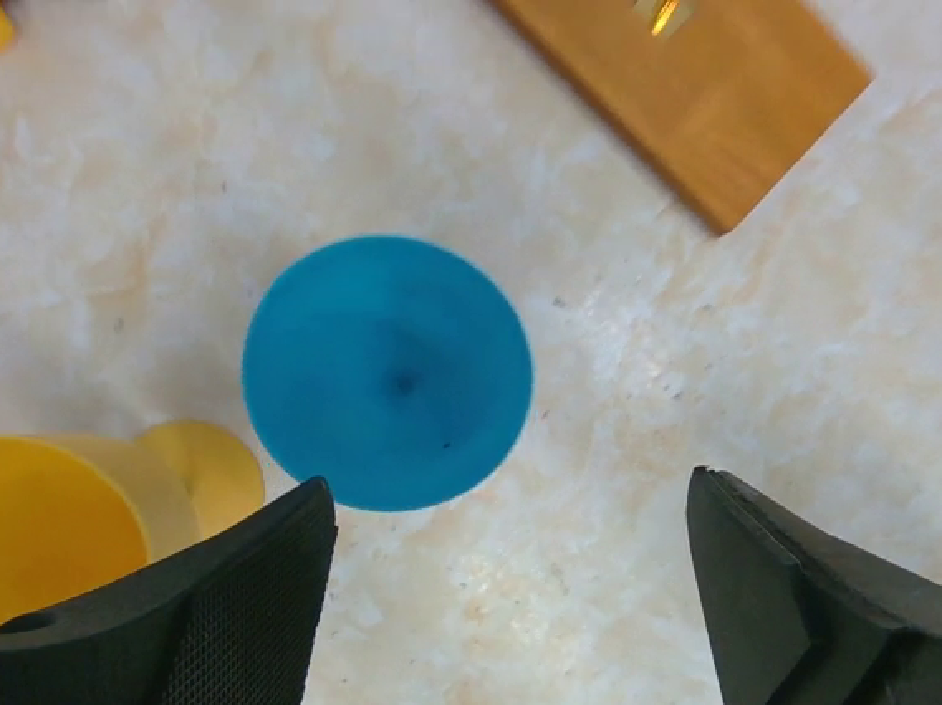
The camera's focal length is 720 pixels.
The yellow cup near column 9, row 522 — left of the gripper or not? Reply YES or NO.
YES
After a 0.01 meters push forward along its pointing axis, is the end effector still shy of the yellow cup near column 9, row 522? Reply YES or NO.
YES
